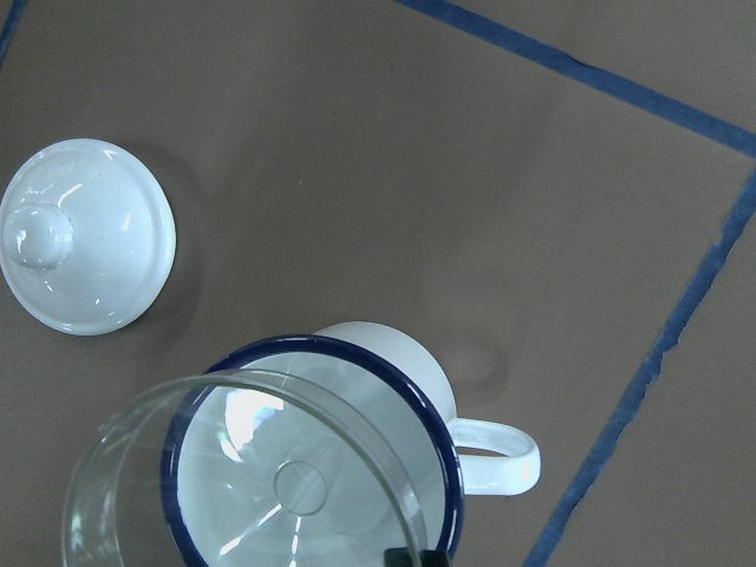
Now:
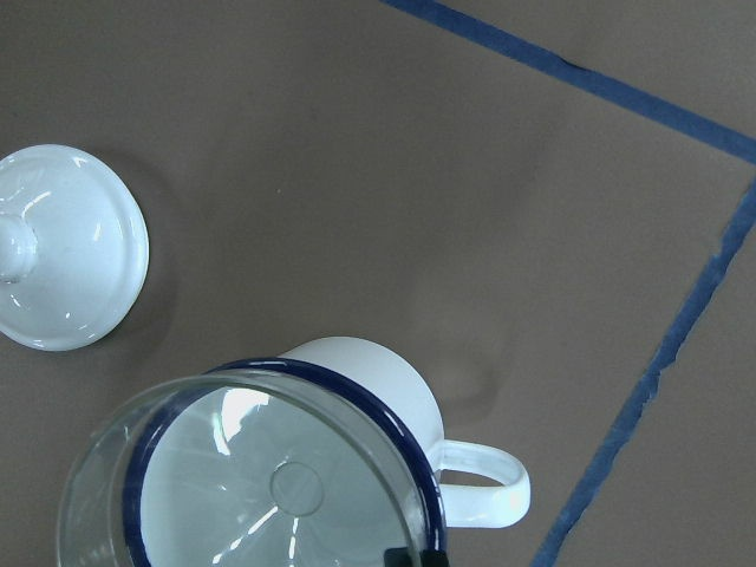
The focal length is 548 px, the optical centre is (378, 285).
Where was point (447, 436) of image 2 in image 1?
[459, 415]
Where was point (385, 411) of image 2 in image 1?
[407, 383]
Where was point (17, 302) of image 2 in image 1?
[50, 288]
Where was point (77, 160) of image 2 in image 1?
[108, 152]
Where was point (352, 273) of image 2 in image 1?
[369, 261]
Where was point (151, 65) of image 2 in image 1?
[178, 63]
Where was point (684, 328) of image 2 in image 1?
[686, 313]
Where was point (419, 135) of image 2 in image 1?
[434, 129]
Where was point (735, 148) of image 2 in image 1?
[735, 142]
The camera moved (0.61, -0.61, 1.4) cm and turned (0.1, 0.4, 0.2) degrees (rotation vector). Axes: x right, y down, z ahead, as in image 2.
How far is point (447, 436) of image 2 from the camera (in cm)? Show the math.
Match in image 1: (459, 415)
Lens distortion: small
Without the rotation = (459, 415) rotated by (-0.1, -0.4, -0.2) degrees = (456, 416)
Parallax in y = 416 - 436 = -20 px
Pixels from centre = 416 - 285 = 131 px
Depth = (focal length × move down - pixels from centre × move ahead) / parallax = (548 × (-0.61) - 131 × 1.4) / (-20) = (-334.28 - 183.4) / (-20) = -517.68 / (-20) = 25.9 cm
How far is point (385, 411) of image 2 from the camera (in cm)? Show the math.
Match in image 1: (407, 383)
Lens distortion: small
Without the rotation = (407, 383) rotated by (-0.1, -0.4, -0.2) degrees = (404, 384)
Parallax in y = 384 - 411 = -27 px
Pixels from centre = 384 - 285 = 99 px
Depth = (focal length × move down - pixels from centre × move ahead) / parallax = (548 × (-0.61) - 99 × 1.4) / (-27) = (-334.28 - 138.6) / (-27) = -472.88 / (-27) = 17.5 cm
